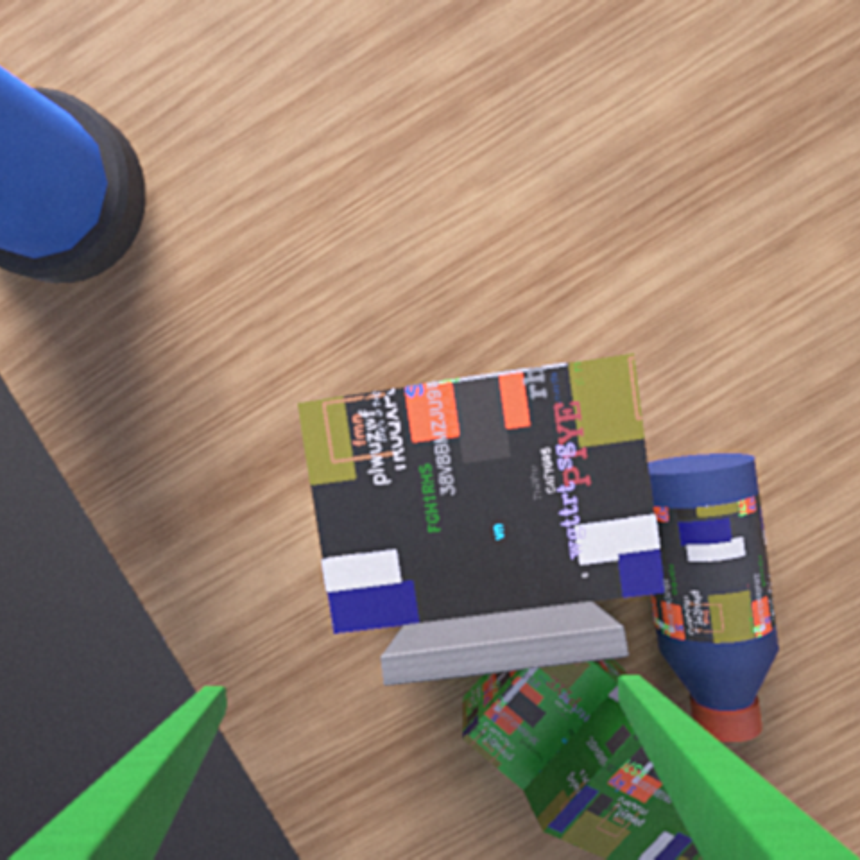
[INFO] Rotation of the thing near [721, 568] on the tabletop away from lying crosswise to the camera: 81 deg
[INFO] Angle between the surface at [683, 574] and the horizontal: 40 deg
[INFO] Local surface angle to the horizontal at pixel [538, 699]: 0 deg
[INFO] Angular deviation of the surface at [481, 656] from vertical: 79 deg
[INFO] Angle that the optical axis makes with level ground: 85 deg
